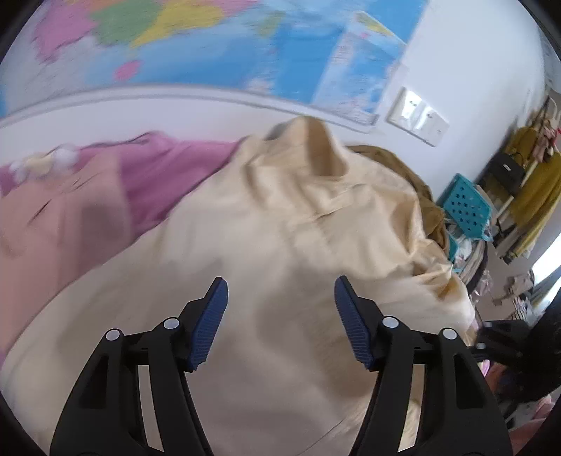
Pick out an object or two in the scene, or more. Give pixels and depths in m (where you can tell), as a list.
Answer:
- teal perforated basket [466,207]
- pink bedsheet [164,175]: 0.268 m
- olive-brown garment [417,182]: 0.407 m
- world map [210,45]: 0.177 m
- cream shirt [298,245]: 0.261 m

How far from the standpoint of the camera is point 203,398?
0.124 metres

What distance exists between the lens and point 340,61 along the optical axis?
23.4cm

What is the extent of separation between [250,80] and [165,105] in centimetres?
11.3

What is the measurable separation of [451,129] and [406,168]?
0.758 feet

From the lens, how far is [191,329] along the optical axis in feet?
0.227

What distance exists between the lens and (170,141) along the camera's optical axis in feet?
0.846

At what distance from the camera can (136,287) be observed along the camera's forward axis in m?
0.169

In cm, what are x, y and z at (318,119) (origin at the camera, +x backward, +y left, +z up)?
(-28.1, -5.6, 15.1)

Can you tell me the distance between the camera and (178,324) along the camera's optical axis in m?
0.067

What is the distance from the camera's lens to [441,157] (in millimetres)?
488

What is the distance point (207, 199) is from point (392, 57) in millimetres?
362

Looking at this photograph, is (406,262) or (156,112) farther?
(406,262)

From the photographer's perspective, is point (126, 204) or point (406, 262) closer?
point (126, 204)

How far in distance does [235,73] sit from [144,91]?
11.7 cm

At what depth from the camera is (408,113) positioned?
33.6 centimetres

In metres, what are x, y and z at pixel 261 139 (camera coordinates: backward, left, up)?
(-0.306, 0.027, 0.127)

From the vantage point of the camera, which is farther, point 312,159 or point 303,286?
point 312,159
